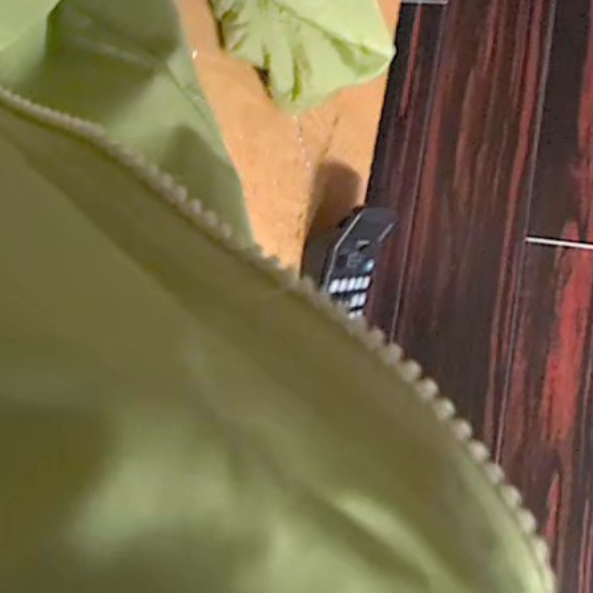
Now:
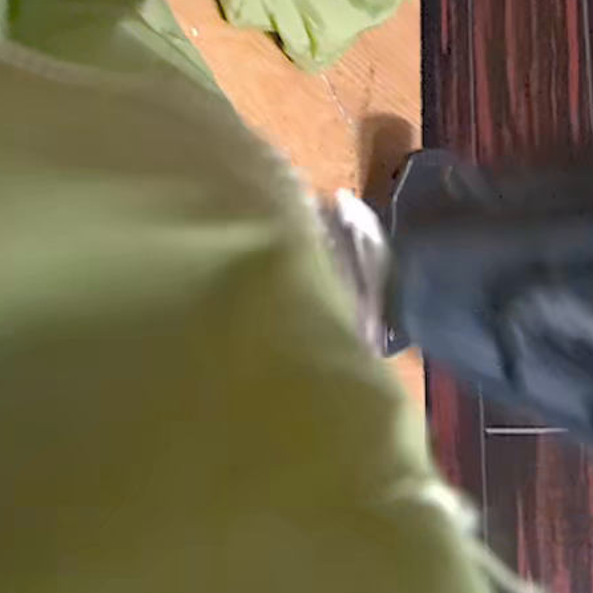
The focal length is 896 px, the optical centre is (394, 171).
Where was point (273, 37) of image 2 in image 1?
[260, 73]
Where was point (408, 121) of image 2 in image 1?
[358, 174]
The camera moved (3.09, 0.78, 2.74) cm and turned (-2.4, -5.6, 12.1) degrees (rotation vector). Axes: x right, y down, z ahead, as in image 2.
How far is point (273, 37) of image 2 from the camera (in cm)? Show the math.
Same point in image 1: (260, 73)
Lens distortion: small, but non-square pixels can throw off triangulation
Depth ~ 54.8 cm
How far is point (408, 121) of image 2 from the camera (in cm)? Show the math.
Same point in image 1: (358, 174)
Lens distortion: small
Corrected for the turn = (358, 174) rotated by (2.4, 5.6, -12.1) degrees = (442, 135)
Disparity in x = 442 - 408 = 34 px
Pixels from centre = 442 - 394 = 48 px
Depth = (focal length * move right - pixels from centre * move ahead) / disparity = (896 * 3.09 - 48 * 2.74) / 34 = (2768.64 - 131.52) / 34 = 2637.12 / 34 = 77.6 cm
